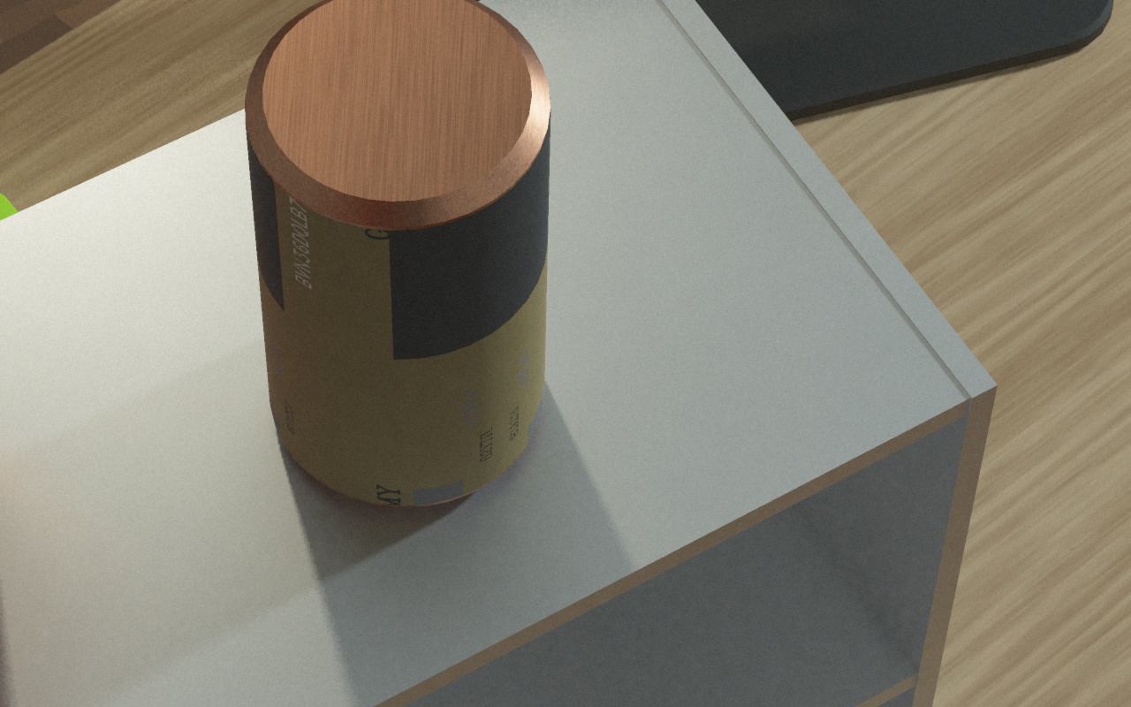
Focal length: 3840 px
Query: How far is the can at x=401, y=243 located from point x=371, y=281?
Result: Around 0.6 in.
Query: For my depth test, please say which of point x=778, y=677 and point x=371, y=281 is the farther object.
Result: Point x=778, y=677.
Query: What's the depth to the can at x=401, y=243?
Result: Around 32.1 in.
Query: How far into the scene is point x=948, y=143, counting from the camera?
Result: Around 52.2 in.
Query: Are the camera and point x=955, y=298 separated by more than 22 in?
Result: Yes.
Query: From point x=778, y=677, how far is point x=696, y=649?
Result: Around 0.9 in.
Query: Tell me the distance from the viewpoint to point x=843, y=603.
Result: Around 41.6 in.
